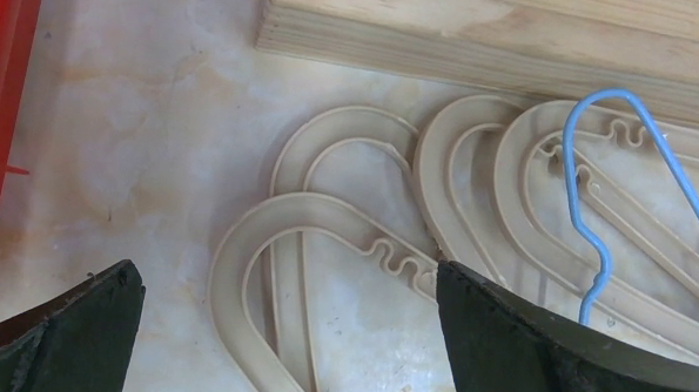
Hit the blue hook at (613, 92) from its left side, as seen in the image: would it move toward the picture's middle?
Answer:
No
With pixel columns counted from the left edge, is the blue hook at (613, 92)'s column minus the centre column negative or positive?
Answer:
Positive
